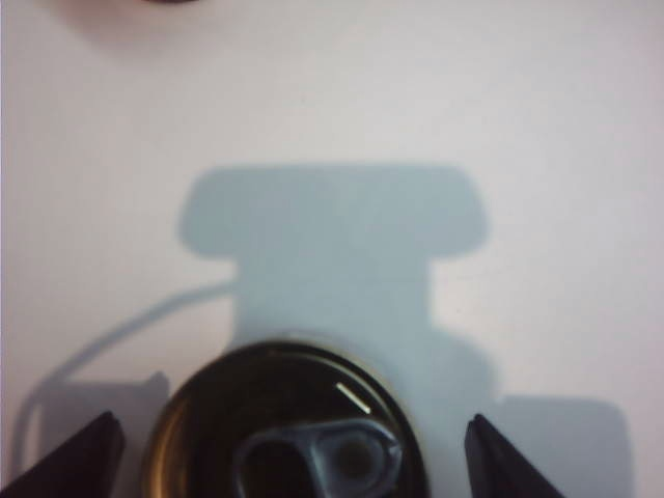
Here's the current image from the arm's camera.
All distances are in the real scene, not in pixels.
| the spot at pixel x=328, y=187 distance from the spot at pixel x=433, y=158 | 3 centimeters |
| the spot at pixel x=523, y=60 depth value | 13 centimeters |
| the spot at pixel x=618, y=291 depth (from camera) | 12 centimeters |
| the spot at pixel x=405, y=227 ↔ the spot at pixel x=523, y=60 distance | 6 centimeters |
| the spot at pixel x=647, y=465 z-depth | 12 centimeters |
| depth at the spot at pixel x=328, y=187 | 13 centimeters |
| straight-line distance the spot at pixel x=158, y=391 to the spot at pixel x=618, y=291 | 12 centimeters |
